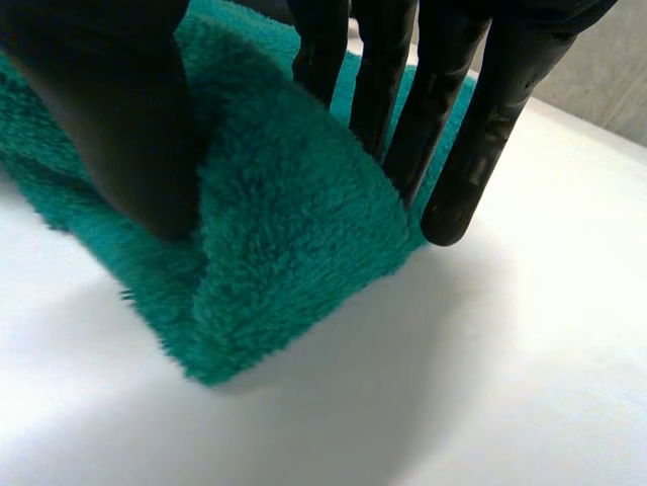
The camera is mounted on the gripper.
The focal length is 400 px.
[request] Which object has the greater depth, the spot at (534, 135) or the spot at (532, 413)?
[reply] The spot at (534, 135)
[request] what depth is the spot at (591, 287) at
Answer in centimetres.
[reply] 17.8 centimeters
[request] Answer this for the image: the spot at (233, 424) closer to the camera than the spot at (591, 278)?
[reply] Yes
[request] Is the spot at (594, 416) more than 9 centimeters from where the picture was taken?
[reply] Yes
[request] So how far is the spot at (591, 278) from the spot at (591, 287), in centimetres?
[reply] 0.8 centimeters
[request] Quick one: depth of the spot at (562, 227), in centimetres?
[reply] 22.4 centimeters
